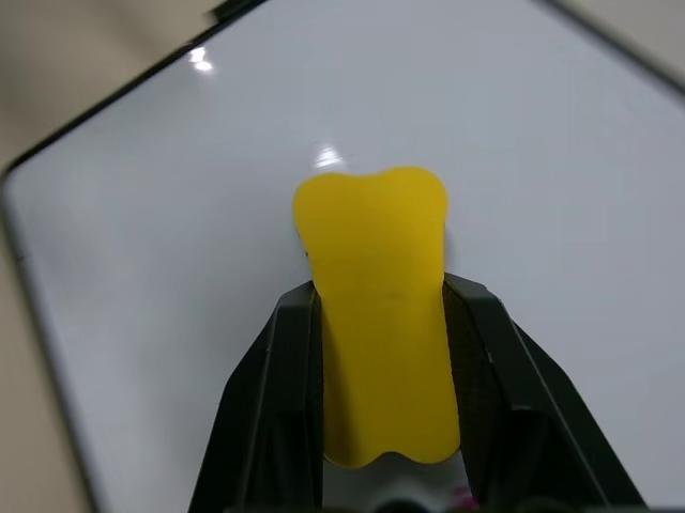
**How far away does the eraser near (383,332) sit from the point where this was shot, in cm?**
~9 cm

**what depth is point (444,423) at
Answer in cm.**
~8 cm

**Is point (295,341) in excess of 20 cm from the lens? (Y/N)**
N

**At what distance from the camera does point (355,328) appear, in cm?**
~9 cm

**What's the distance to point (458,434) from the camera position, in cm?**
~8 cm

